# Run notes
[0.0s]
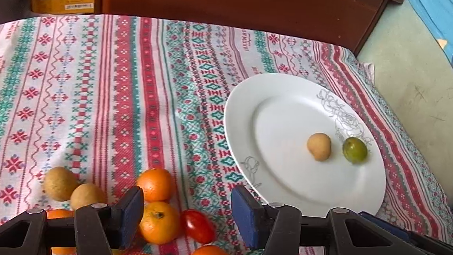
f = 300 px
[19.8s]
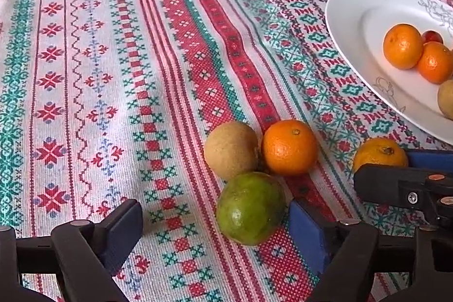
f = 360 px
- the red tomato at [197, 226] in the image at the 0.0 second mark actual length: 3.0 centimetres
